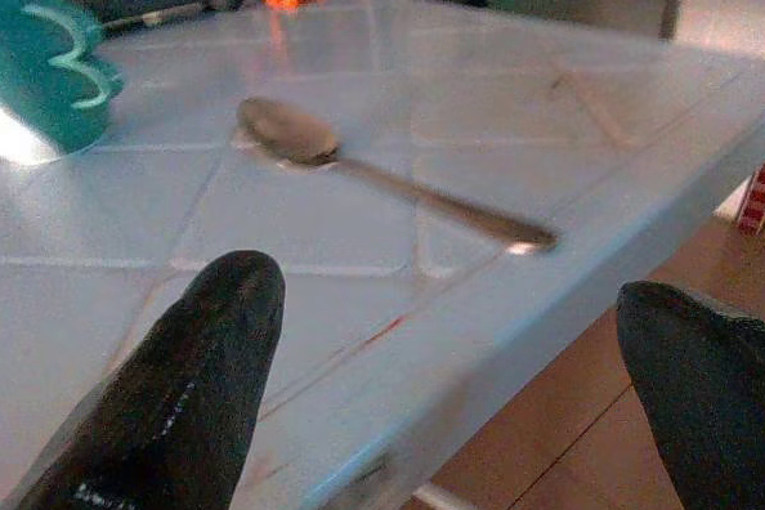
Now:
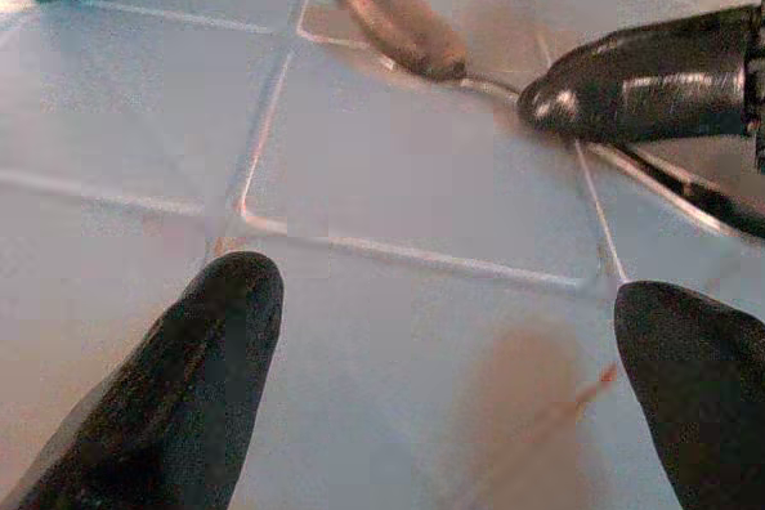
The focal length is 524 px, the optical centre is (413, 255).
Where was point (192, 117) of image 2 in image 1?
[151, 209]
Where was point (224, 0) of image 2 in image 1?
[186, 132]
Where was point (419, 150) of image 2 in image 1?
[297, 208]
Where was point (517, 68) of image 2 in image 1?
[382, 145]
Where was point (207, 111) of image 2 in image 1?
[161, 204]
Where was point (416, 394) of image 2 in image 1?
hidden
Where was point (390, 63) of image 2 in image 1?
[291, 156]
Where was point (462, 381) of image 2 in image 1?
hidden
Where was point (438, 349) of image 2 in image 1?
hidden
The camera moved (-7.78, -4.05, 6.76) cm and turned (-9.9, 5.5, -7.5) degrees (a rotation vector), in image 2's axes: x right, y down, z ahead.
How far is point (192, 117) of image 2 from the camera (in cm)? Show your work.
Same point in image 1: (151, 209)
Lens distortion: small
Corrected for the turn = (151, 209) rotated by (9.9, -5.5, 7.5) degrees = (89, 69)
Parallax in x = 89 - 192 = -103 px
Pixels from centre = 89 - 413 = -324 px
Depth = (focal length · move right - pixels from centre · move ahead) / parallax = (524 · (-7.78) - (-324) · 6.76) / (-103) = (-4076.72 - (-2190.24)) / (-103) = -1886.48 / (-103) = 18.3 cm
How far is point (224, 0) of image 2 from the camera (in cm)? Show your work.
Same point in image 1: (186, 132)
Lens distortion: small
Corrected for the turn = (186, 132) rotated by (9.9, -5.5, 7.5) degrees = (133, -14)
Parallax in x = 133 - 224 = -91 px
Pixels from centre = 133 - 413 = -280 px
Depth = (focal length · move right - pixels from centre · move ahead) / parallax = (524 · (-7.78) - (-280) · 6.76) / (-91) = (-4076.72 - (-1892.8)) / (-91) = -2183.92 / (-91) = 24.0 cm
